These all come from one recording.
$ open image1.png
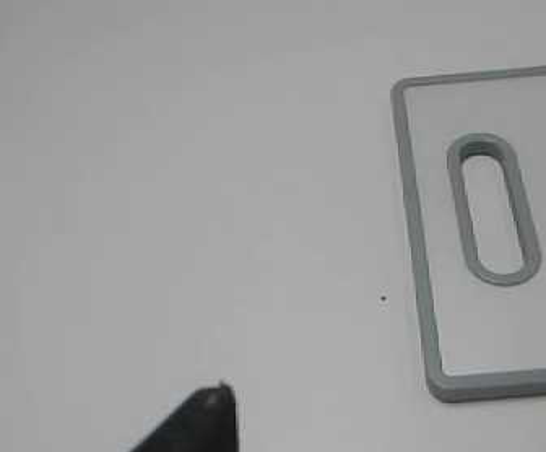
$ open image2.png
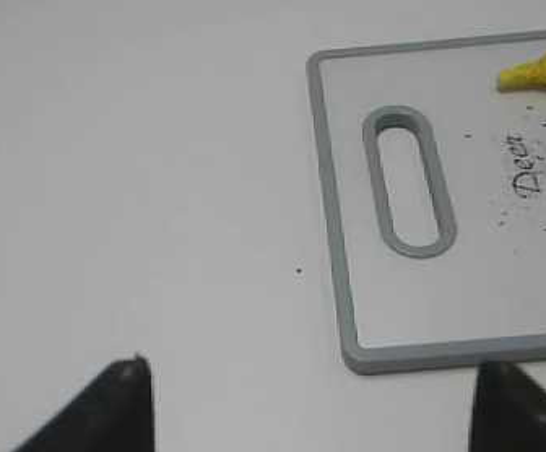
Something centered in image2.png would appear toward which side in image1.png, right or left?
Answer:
right
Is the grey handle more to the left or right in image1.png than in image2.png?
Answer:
right
